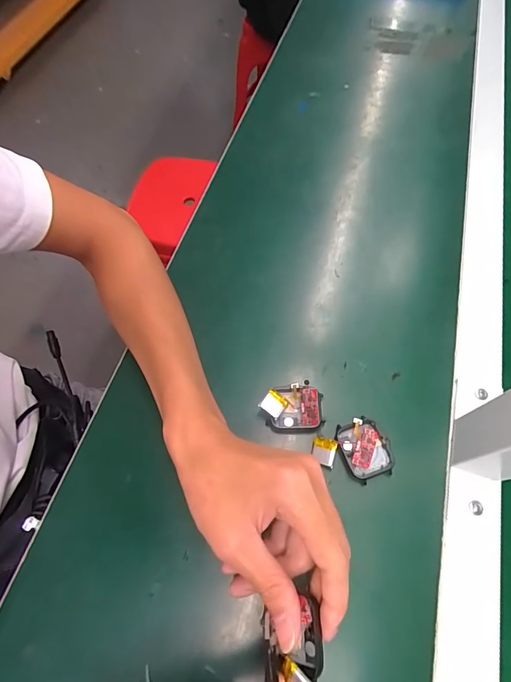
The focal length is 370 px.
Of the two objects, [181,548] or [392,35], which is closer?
[181,548]

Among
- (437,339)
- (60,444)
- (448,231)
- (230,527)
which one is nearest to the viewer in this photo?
(230,527)

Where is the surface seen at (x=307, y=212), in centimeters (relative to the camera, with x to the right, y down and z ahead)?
(6.0, -14.9, 43.0)

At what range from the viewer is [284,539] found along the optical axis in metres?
0.25

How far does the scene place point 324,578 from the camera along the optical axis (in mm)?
207

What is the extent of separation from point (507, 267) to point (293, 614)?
0.38 meters

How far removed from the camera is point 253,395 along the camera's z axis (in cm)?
34.2

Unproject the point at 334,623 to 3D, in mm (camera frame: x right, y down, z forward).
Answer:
(44, 158, 208)

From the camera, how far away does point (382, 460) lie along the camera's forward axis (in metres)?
0.30

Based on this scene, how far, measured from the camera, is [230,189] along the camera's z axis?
0.46 m

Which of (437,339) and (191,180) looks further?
(191,180)

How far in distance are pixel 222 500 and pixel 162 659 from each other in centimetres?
13.0

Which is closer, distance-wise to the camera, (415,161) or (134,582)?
(134,582)

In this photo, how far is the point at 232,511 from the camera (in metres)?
0.22

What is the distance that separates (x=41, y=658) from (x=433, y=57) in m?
0.82

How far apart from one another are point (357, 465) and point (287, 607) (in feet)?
0.38

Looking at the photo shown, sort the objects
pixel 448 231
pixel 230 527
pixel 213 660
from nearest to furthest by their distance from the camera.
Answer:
pixel 230 527 → pixel 213 660 → pixel 448 231

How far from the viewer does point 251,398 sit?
0.34m

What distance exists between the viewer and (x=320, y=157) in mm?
472

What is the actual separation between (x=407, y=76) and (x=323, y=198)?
0.914 ft

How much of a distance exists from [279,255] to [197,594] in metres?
0.32

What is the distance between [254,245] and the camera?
41.8 centimetres

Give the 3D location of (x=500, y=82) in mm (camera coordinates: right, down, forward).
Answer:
(353, -372, 535)
